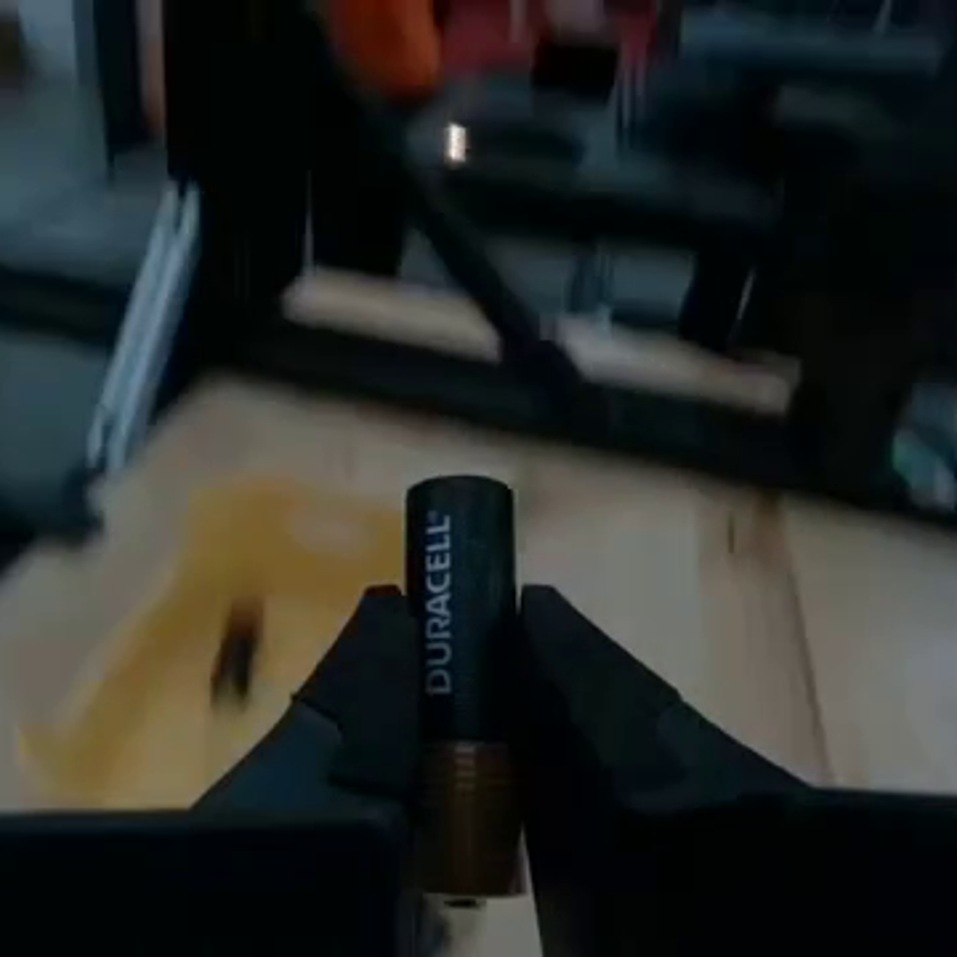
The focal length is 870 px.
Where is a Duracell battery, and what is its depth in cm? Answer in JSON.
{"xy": [461, 583], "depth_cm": 9.7}
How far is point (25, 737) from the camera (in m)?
0.24
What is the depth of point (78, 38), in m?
3.29
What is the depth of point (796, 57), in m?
0.73
